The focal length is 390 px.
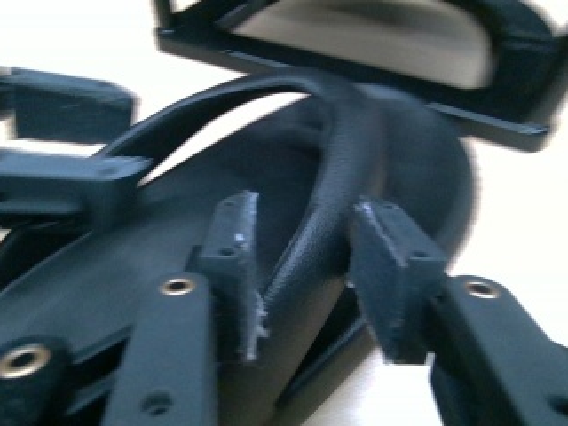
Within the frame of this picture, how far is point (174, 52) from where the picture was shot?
0.278 m

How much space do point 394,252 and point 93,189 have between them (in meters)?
0.069

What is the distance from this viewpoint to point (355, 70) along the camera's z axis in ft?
0.797

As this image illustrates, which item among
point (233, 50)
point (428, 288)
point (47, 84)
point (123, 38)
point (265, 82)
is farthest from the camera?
point (123, 38)

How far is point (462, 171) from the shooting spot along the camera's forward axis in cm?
14.2

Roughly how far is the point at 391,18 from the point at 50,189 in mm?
317

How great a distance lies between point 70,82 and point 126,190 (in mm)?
49

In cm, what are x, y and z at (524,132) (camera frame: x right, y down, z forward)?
(12.6, -4.2, 20.5)

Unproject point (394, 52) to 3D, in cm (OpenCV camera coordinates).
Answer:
(8.1, -11.8, 28.5)

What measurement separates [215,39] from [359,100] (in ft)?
0.590

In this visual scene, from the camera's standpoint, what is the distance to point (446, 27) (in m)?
0.312

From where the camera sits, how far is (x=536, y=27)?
0.921 ft

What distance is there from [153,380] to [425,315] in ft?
0.156

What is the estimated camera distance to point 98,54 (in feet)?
0.925

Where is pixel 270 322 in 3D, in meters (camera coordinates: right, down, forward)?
(-0.003, 0.023, 0.081)

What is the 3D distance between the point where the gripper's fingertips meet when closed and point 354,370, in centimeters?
5.4

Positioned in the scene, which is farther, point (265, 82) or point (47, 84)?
point (265, 82)

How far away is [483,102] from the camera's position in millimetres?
220

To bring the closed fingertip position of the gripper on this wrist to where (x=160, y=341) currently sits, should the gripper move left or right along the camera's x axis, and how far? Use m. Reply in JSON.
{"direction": "left", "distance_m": 0.022}

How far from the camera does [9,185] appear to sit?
0.082 metres

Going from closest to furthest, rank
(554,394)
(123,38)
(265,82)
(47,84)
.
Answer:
(554,394), (47,84), (265,82), (123,38)

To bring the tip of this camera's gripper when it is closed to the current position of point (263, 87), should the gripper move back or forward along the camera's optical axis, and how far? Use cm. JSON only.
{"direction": "forward", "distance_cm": 2.6}

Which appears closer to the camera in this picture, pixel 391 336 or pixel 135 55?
pixel 391 336

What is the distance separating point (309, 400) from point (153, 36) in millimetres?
273

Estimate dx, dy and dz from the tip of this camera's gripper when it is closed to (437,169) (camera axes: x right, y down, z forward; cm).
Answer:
(5.0, -2.2, 2.8)

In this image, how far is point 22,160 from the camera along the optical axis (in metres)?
0.085

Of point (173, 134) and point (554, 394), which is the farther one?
point (173, 134)
